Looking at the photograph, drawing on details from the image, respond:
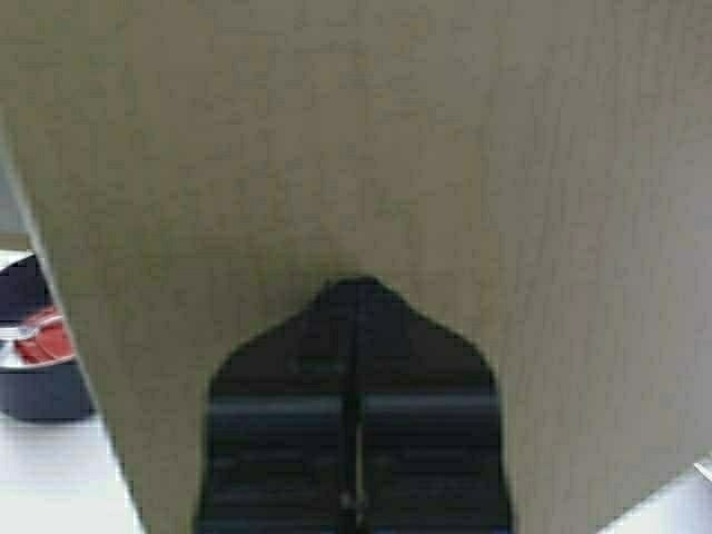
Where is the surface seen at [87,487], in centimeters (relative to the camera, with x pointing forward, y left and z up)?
(73.9, 31.2, -24.8)

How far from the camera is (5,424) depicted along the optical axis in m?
0.813

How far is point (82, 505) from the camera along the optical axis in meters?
0.723

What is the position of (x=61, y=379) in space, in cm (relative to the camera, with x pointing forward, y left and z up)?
(76.8, 35.2, -14.1)

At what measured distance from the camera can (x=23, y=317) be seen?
90.4cm

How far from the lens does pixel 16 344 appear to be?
0.869m

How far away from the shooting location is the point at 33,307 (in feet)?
2.985

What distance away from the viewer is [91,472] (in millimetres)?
754

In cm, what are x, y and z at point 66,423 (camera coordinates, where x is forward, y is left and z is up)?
(80.9, 36.5, -19.8)

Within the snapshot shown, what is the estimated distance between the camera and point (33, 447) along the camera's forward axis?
0.784 m

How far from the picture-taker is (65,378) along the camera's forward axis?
76.8 centimetres

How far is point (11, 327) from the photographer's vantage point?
34.87 inches
